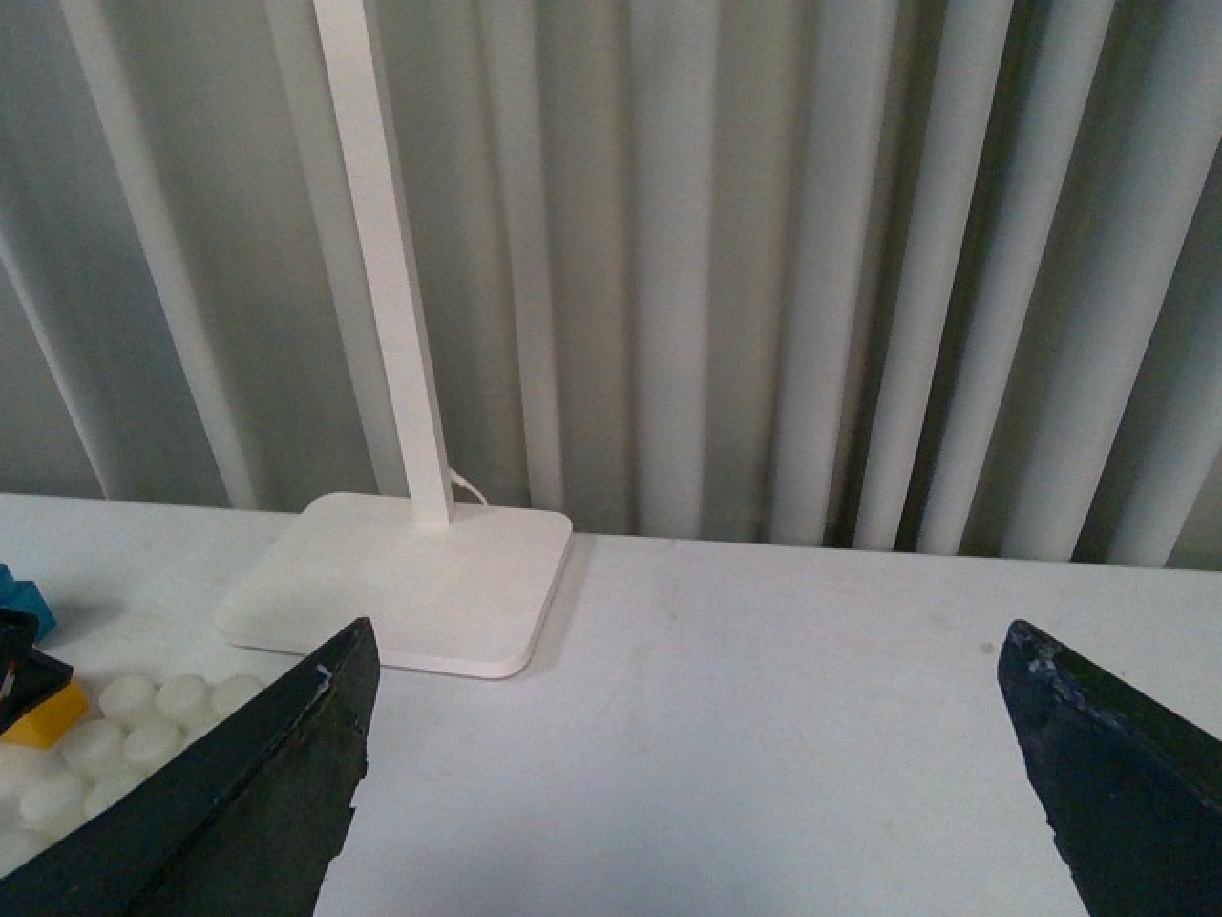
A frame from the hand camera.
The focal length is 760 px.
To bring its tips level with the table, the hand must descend 0.27 metres.
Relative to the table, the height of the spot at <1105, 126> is 0.29 metres.
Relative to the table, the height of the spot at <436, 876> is 0.00 metres.
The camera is 0.34 metres above the table.
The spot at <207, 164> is 0.27 metres above the table.
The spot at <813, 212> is 0.24 metres above the table.
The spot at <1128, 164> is 0.28 metres above the table.
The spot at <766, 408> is 0.09 metres above the table.
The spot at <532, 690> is 0.00 metres above the table.
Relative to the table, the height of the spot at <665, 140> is 0.28 metres.
